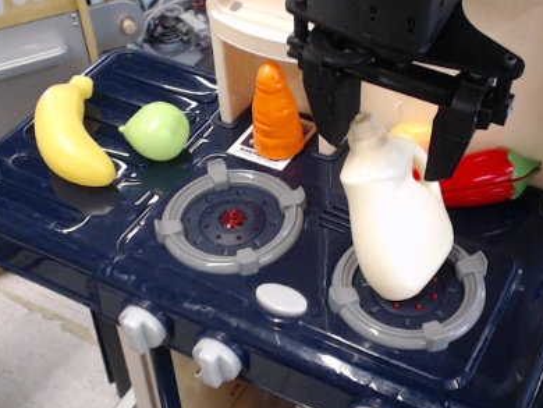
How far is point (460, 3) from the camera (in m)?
0.356
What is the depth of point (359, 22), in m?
0.349
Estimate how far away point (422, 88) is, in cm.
35.5
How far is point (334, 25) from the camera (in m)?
0.348
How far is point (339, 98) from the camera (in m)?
0.378
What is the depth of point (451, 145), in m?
0.358
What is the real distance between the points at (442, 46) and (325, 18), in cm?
5.0
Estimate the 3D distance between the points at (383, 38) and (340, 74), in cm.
3.4
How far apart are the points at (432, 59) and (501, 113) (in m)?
0.037
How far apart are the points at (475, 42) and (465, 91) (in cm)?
2.0
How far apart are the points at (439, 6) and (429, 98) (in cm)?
4.2
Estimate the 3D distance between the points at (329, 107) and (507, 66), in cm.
8.3
